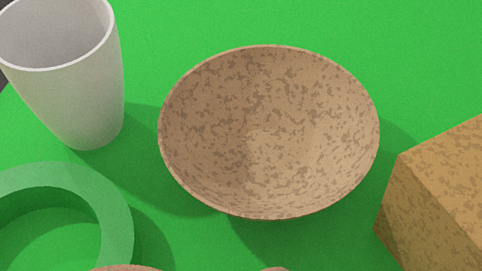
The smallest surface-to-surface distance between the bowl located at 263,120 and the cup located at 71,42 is 0.03m.
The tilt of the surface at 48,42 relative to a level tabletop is 83°.
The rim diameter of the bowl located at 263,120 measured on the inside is 0.12m.
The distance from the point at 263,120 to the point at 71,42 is 0.13m.
